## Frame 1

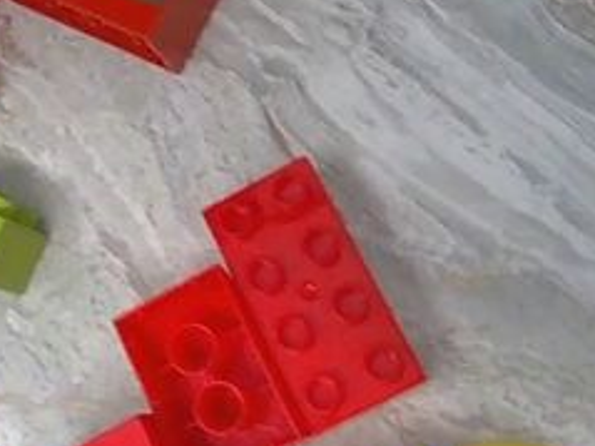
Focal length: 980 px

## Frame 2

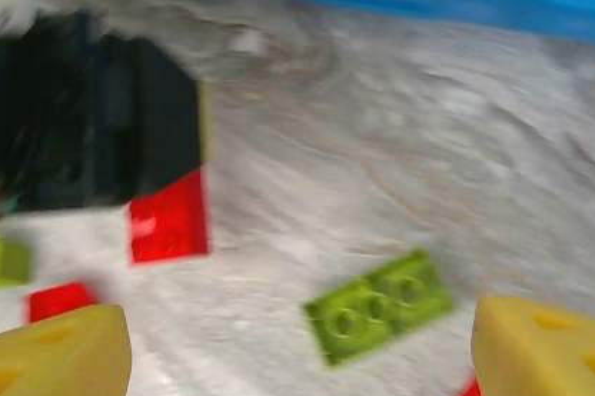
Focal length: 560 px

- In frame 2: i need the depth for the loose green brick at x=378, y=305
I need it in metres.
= 0.253
